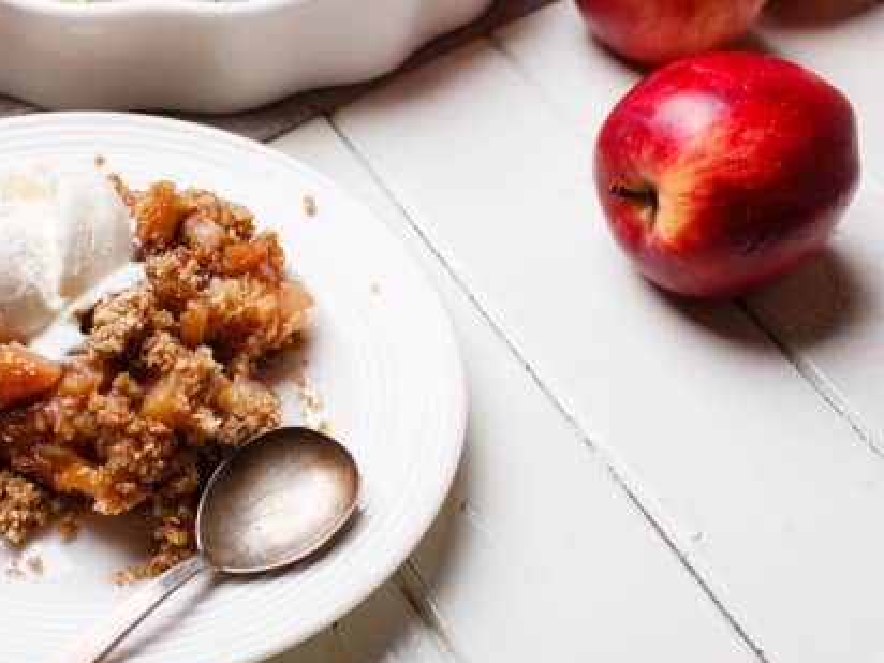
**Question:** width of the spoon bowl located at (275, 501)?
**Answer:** 3.4 cm

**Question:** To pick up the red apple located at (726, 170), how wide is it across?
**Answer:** 7.1 cm

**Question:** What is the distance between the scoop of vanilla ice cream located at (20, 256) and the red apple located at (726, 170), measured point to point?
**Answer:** 20.7 cm

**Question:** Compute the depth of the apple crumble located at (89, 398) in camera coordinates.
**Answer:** 54.0 cm

